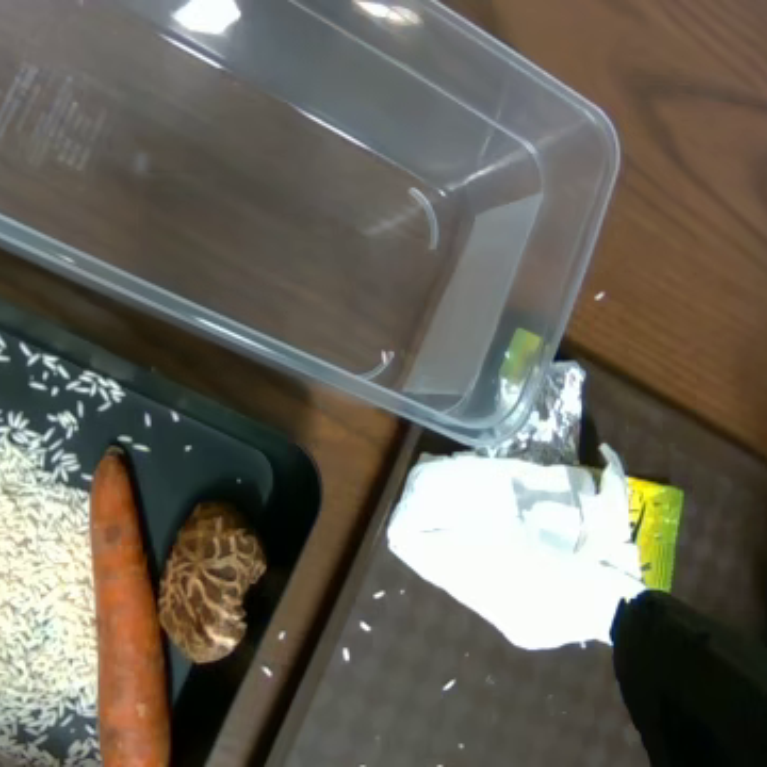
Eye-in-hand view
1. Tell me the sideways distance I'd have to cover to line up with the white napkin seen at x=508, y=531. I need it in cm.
9.6 centimetres to the right
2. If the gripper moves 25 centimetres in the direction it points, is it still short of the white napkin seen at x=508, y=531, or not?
no
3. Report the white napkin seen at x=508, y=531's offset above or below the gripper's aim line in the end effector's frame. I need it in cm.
12.3 centimetres down
